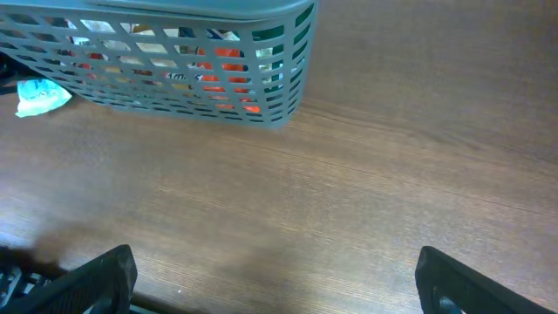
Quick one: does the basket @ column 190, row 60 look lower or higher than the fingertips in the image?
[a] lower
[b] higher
[b]

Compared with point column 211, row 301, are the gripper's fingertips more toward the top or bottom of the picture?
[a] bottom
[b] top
[b]

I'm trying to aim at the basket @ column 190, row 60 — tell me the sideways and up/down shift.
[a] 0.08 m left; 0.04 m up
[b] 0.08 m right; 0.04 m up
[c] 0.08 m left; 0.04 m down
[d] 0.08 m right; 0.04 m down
[a]

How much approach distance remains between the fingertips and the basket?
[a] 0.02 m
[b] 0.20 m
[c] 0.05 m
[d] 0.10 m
[b]

